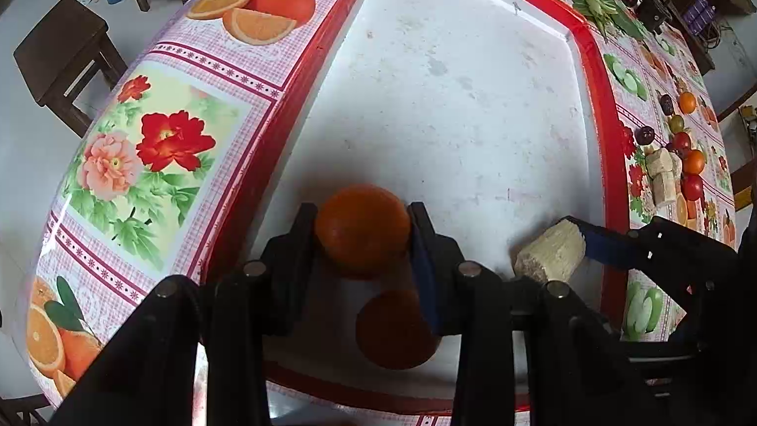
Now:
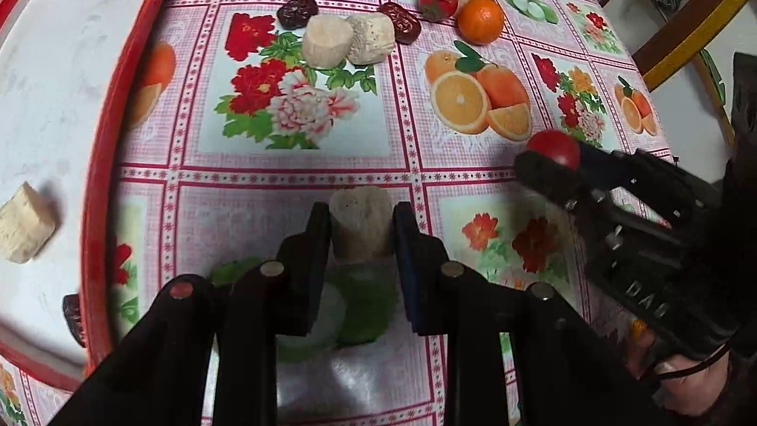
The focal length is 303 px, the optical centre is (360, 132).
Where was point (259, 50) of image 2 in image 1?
[633, 154]
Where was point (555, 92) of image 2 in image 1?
[703, 214]
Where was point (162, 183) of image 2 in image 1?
hidden
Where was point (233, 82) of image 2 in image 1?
[629, 174]
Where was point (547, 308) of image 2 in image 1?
on the gripper
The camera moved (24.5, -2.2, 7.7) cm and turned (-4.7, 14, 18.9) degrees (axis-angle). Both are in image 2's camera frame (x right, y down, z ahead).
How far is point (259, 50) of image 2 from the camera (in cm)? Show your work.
In image 1: (633, 154)
Lens distortion: too large to triangulate
Depth ~ 16.5 cm
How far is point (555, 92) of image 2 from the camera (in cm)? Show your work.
In image 1: (703, 214)
Lens distortion: too large to triangulate
Depth ~ 21.9 cm
